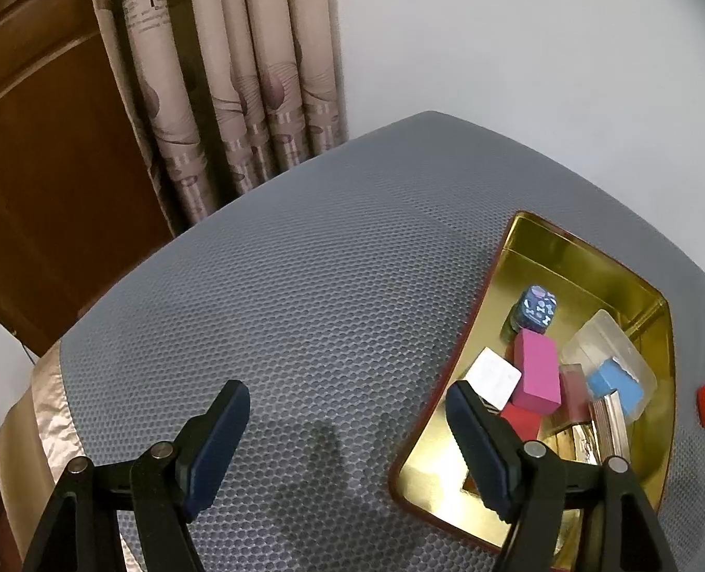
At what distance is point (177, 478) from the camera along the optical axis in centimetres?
6.0

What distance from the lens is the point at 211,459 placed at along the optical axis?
0.072m

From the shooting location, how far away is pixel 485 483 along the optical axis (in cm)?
7.1

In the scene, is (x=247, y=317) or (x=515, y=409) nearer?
(x=515, y=409)

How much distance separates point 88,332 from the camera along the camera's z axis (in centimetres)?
21.7

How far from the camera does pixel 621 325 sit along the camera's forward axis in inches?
8.22

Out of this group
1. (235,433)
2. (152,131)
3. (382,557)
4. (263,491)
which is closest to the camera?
(235,433)

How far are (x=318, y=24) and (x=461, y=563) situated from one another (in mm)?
752

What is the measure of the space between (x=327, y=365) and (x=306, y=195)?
0.623 ft

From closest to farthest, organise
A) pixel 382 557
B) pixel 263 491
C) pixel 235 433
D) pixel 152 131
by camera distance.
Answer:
pixel 235 433 < pixel 382 557 < pixel 263 491 < pixel 152 131

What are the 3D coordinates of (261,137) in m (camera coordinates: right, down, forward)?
(-0.187, -0.310, 0.602)

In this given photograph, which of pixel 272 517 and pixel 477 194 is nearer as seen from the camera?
pixel 272 517

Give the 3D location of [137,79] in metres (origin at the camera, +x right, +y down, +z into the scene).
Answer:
(-0.363, -0.360, 0.372)

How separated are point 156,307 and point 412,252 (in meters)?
0.222

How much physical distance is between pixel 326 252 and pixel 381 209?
0.252ft

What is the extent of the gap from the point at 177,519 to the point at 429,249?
25.8cm

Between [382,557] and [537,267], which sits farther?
[537,267]

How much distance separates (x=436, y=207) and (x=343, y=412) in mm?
217

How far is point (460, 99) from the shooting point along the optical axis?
1.468 feet

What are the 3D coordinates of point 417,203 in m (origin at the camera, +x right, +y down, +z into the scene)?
(0.065, -0.083, 0.310)

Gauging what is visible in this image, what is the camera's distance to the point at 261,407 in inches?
7.27

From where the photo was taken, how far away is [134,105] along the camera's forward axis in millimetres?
398

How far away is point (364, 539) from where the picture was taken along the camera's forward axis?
0.134m
